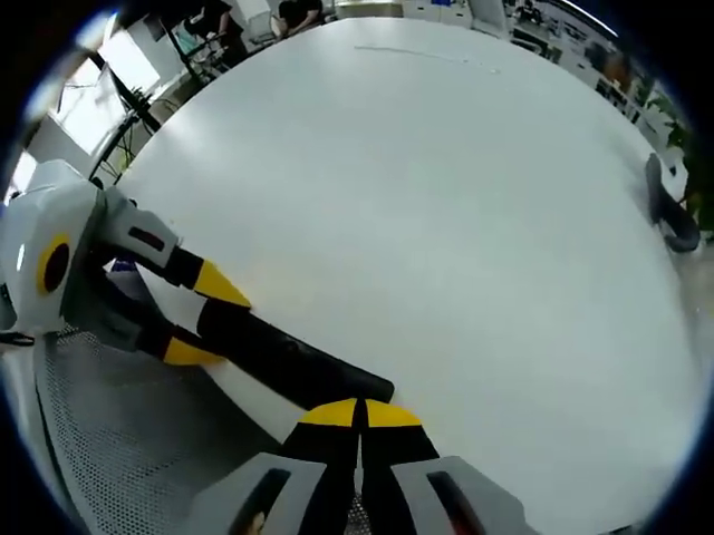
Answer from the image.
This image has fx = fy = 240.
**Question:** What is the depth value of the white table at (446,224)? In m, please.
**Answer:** around 0.160 m

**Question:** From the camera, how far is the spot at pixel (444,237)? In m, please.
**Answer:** around 0.157 m

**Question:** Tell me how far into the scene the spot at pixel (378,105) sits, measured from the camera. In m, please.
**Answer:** around 0.213 m

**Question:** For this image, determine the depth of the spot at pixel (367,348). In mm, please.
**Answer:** around 144 mm

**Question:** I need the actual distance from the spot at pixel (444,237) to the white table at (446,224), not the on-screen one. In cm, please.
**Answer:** around 1.2 cm

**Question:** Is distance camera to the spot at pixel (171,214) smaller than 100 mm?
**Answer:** nope

